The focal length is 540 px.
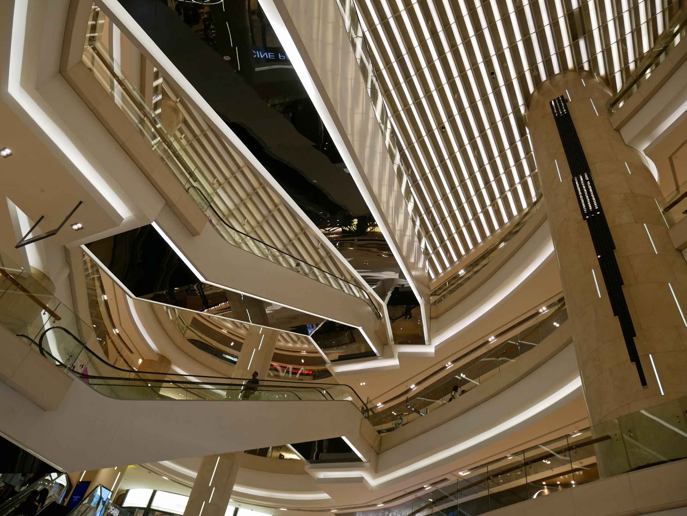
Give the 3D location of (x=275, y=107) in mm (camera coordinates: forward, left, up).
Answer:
(6777, 847, 1882)

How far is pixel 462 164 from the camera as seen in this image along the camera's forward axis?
13547 mm

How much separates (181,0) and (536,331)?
7924 mm

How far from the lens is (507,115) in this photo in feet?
40.2

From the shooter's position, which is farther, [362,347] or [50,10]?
[362,347]

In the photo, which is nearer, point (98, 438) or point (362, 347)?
point (98, 438)

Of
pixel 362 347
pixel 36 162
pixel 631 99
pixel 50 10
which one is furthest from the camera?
pixel 362 347

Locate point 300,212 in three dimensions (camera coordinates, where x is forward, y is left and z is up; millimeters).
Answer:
(8891, 710, 744)

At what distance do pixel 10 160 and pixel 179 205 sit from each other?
2285mm

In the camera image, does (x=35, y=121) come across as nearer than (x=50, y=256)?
Yes

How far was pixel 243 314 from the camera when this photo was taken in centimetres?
1073

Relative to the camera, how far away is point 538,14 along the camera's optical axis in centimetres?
1083

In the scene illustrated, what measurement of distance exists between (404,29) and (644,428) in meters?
8.87

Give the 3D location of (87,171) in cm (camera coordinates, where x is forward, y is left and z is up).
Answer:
(673, 317, 107)

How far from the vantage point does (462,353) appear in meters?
14.8

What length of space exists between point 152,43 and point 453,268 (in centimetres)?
1259

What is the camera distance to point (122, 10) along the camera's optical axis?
576 centimetres

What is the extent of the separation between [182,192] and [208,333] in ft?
42.0

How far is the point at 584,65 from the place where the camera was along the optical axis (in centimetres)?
1109

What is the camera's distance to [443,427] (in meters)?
10.8

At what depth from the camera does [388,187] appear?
919 cm

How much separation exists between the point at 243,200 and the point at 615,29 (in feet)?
32.8

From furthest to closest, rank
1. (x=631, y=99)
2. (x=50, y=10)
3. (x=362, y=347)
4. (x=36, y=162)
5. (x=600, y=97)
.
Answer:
1. (x=362, y=347)
2. (x=600, y=97)
3. (x=631, y=99)
4. (x=36, y=162)
5. (x=50, y=10)
